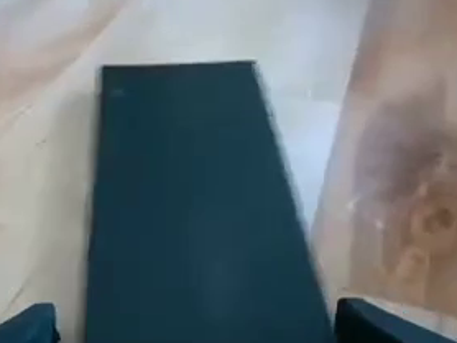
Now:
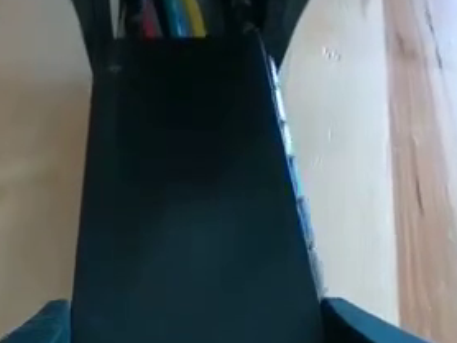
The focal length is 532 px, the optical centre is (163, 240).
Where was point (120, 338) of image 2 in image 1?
moved
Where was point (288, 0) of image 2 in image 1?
moved
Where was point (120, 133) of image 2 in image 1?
moved
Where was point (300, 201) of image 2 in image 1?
moved
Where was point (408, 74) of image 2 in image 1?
out of view
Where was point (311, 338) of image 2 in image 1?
on the gripper
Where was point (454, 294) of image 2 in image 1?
out of view
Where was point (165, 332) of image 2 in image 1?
moved
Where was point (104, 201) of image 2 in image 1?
moved
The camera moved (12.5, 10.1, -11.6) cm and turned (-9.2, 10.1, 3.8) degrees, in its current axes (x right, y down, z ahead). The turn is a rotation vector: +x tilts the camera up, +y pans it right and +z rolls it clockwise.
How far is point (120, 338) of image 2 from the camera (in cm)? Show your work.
Same point in image 1: it moved, so can't triangulate
Depth by eye ≈ 9.3 cm
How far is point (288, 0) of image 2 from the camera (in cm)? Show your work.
Same point in image 1: it moved, so can't triangulate
Depth by eye ≈ 16.6 cm
